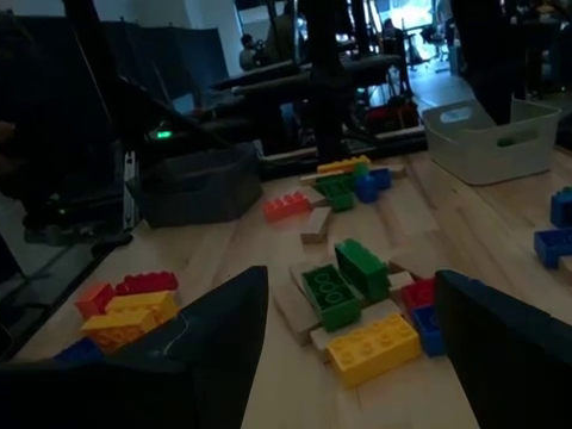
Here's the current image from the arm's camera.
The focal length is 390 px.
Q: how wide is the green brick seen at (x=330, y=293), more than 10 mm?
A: Yes.
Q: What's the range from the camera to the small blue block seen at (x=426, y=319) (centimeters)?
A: 29.5 cm.
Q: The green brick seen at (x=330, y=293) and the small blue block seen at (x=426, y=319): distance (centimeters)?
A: 7.9 cm.
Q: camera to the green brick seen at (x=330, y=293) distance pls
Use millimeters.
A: 323 mm.
